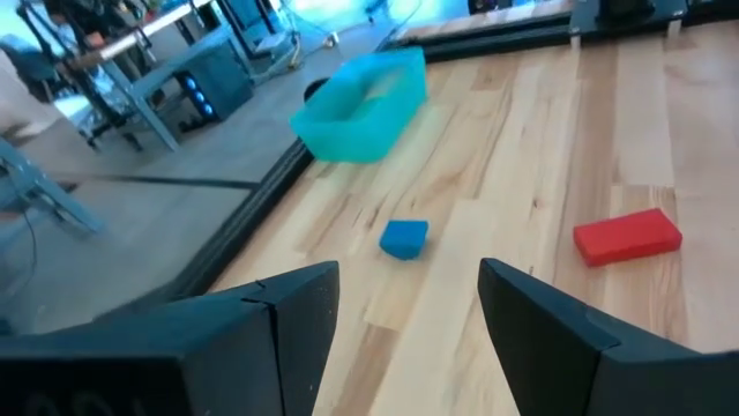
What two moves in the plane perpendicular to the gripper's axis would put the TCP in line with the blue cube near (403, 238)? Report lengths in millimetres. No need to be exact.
right by 16, then down by 80
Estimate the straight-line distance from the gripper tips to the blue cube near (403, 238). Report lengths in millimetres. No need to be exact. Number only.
223
